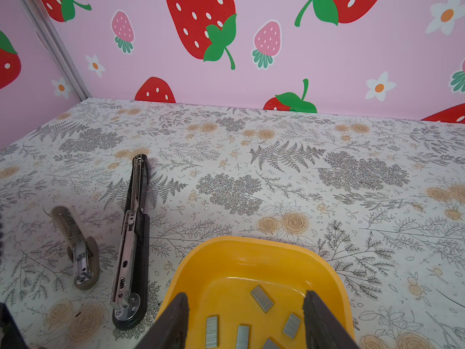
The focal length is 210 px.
Suppose the stapler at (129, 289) and a cup placed at the exact middle of the image trade positions. Which way does the stapler travel, right or left?
Right.

To put the stapler at the image centre by sliding the object itself, should it move right or left?
Right.

